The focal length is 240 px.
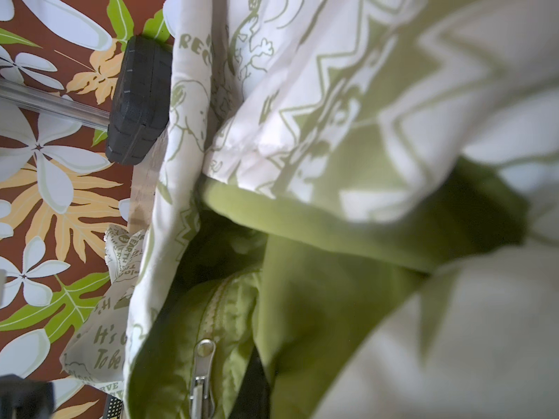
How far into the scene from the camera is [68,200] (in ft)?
1.790

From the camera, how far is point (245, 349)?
8.6cm

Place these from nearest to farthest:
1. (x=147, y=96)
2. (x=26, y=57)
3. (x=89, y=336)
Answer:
(x=89, y=336)
(x=147, y=96)
(x=26, y=57)

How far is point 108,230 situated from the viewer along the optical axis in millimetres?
413

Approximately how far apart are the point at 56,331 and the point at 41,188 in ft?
1.004

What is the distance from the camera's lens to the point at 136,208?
0.502 meters

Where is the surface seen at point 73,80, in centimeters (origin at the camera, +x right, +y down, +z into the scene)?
(-43.8, -25.4, 47.6)

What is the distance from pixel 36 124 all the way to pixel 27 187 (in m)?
0.141

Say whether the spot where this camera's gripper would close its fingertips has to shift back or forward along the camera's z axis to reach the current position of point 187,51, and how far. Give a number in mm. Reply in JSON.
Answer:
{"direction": "forward", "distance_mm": 30}

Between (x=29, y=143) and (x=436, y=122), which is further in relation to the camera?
(x=29, y=143)

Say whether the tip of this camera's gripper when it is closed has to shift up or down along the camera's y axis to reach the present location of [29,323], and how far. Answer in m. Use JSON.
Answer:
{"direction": "down", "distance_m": 0.179}

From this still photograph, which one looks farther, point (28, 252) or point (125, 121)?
point (28, 252)

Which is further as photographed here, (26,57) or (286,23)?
(26,57)

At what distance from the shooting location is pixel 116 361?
0.196m

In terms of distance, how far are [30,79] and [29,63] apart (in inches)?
2.56

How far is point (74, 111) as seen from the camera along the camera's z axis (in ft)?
1.797

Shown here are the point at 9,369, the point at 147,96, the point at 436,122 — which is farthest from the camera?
the point at 9,369

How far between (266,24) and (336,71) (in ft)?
0.318

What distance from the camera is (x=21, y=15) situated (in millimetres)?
336

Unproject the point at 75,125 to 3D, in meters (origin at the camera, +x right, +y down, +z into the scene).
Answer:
(-0.517, -0.197, 0.567)

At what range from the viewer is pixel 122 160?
48.4 cm

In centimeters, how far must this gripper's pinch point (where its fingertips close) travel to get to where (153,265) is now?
5.9

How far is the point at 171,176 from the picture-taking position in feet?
0.346

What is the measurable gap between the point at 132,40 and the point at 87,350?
15.73 inches

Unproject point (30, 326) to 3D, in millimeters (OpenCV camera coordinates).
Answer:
(-539, 236, 482)

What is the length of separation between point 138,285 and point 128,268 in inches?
8.51

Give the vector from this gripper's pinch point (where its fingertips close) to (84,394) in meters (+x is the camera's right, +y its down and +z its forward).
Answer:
(-0.456, 0.357, 0.437)
